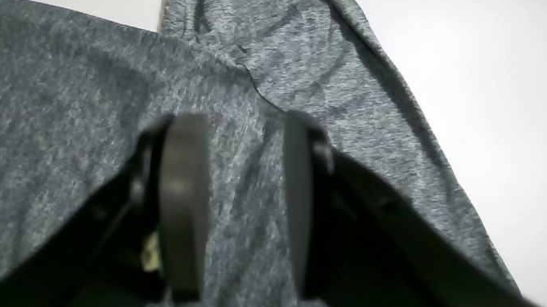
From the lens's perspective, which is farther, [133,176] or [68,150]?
[68,150]

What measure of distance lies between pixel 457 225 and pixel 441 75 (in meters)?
0.12

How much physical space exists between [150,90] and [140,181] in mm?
242

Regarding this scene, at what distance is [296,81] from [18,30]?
0.701 feet

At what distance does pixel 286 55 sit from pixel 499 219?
188 millimetres

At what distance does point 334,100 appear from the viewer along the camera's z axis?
0.33 metres

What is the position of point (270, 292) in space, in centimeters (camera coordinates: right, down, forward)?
(-0.2, 8.5, 27.1)

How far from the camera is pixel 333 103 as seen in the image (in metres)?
0.33

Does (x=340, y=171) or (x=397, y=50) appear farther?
(x=397, y=50)

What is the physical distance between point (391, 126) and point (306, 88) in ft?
0.22

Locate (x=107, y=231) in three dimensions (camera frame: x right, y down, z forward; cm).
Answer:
(-2.8, 1.3, 7.3)

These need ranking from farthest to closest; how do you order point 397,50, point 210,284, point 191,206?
1. point 397,50
2. point 210,284
3. point 191,206

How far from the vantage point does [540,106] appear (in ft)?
1.14

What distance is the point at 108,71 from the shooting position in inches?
12.47

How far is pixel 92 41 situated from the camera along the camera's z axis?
0.32m

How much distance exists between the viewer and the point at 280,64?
1.094 feet

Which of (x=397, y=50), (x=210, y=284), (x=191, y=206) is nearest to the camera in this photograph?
(x=191, y=206)

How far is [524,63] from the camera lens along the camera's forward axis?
358mm

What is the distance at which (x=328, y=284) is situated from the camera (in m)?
0.09

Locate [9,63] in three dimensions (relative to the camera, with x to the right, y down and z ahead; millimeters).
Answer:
(-195, -66, 310)

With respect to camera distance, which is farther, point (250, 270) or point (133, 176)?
point (250, 270)

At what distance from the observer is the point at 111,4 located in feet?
1.10

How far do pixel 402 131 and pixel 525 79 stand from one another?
11.1 cm
